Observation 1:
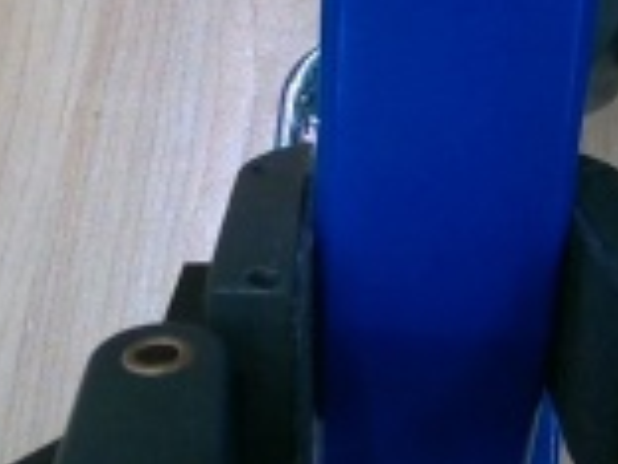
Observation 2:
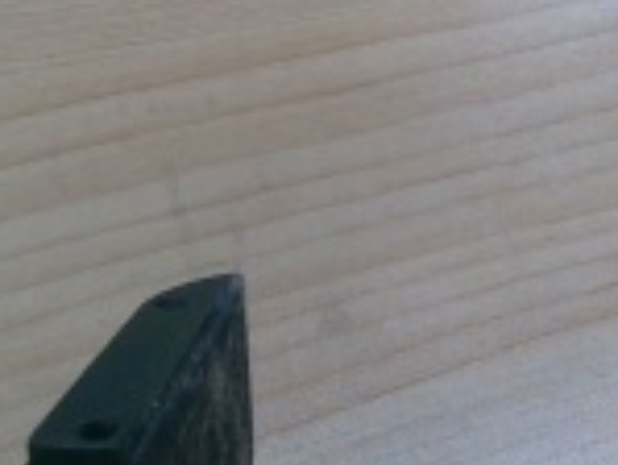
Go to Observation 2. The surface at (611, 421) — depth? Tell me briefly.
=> That's 142 millimeters.
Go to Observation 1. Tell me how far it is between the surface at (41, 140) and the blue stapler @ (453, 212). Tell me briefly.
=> About 130 millimeters.
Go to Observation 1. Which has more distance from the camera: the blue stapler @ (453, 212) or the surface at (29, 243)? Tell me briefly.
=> My answer is the surface at (29, 243).
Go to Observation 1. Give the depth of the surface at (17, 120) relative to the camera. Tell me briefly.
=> That's 183 millimeters.
